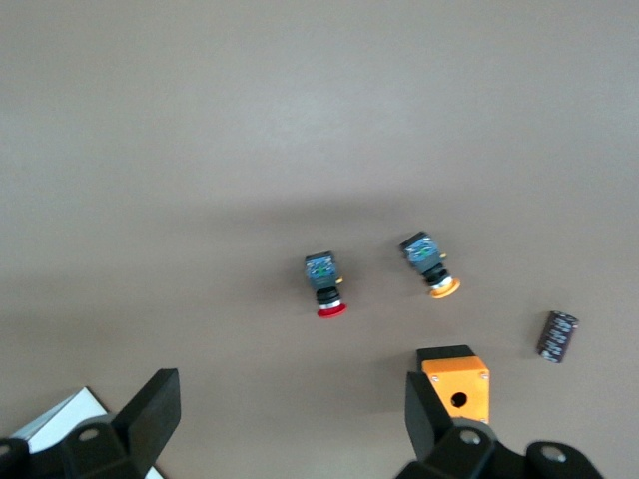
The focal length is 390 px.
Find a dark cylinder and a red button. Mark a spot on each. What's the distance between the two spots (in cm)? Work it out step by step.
Dark cylinder: pixel (560, 336), depth ~ 49.1 cm
Red button: pixel (323, 288), depth ~ 47.7 cm
Gap in the image plane ~ 31.0 cm
Depth gap = 49.1 - 47.7 = 1.4 cm
Distance = sqrt(gap in the image plane**2 + depth gap**2) = sqrt(31.0**2 + 1.4**2) = 31.0 cm
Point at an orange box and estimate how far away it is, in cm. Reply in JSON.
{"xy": [456, 385], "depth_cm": 46.5}
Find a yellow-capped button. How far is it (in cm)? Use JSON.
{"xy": [431, 267], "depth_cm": 46.9}
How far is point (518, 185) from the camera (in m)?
0.473
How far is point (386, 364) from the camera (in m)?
0.525
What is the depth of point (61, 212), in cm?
47.9
